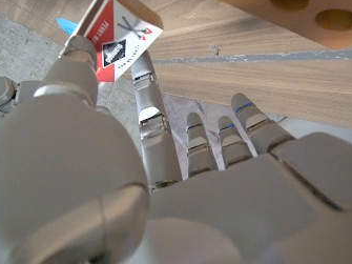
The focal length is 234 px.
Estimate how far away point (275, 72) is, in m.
0.318
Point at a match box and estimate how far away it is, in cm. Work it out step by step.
Location: (116, 29)
Edges: (84, 15), (138, 56)
Size in the image = sqrt((138 - 84)^2 + (56 - 15)^2) = 68 px
Real size: about 3.6 cm
Depth = focal length * real size / size in the image = 234 * 3.6 / 68 = 12.4 cm
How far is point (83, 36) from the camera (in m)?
0.117
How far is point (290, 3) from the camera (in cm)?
13.5
